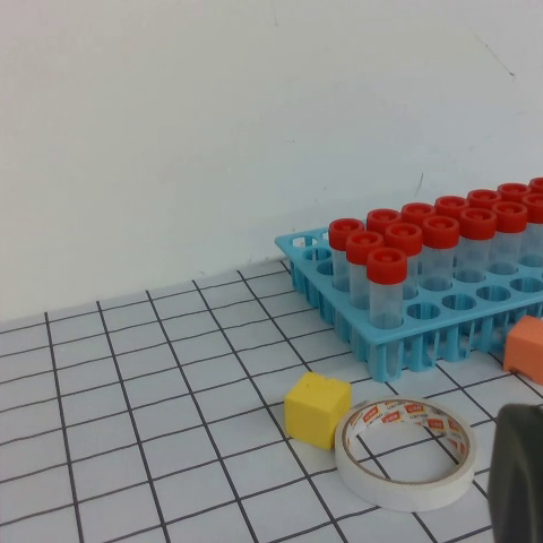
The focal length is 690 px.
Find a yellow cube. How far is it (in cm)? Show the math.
Location: (315, 406)
Edges: (304, 442), (325, 378)
Size in pixels = √((325 - 304)² + (442 - 378)²) = 67 px
Real size ≈ 4.6 cm
Distance from the camera = focal length · real size / size in pixels = 690 · 4.6 / 67 = 47.4 cm
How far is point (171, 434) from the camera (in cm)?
48.9
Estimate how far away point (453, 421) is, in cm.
46.6
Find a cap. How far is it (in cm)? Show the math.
Location: (386, 260)
Edges: (367, 266), (406, 266)
Size in pixels = 406 - 367 = 39 px
Real size ≈ 2.8 cm
Distance from the camera = focal length · real size / size in pixels = 690 · 2.8 / 39 = 49.5 cm
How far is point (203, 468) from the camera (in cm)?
45.7
